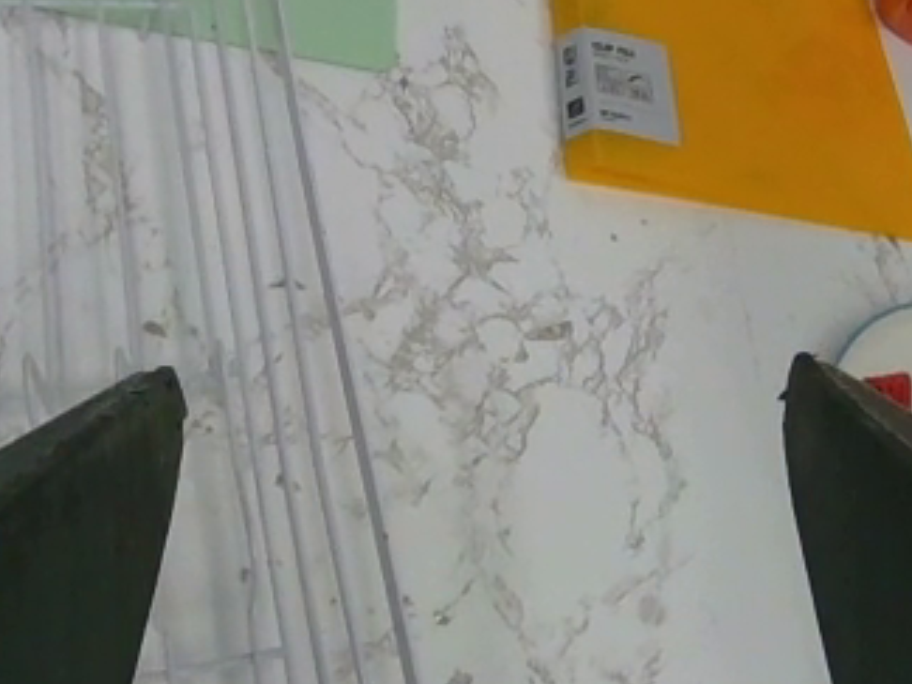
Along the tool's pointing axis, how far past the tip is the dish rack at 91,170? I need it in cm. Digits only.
26.0
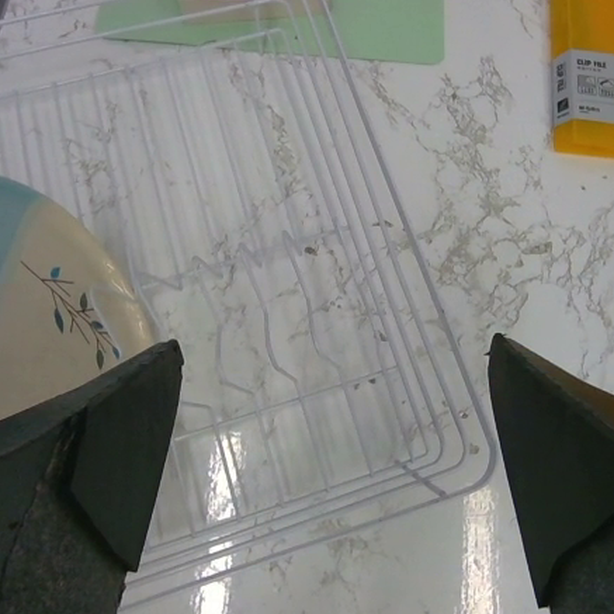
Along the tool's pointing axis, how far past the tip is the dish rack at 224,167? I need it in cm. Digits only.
27.8
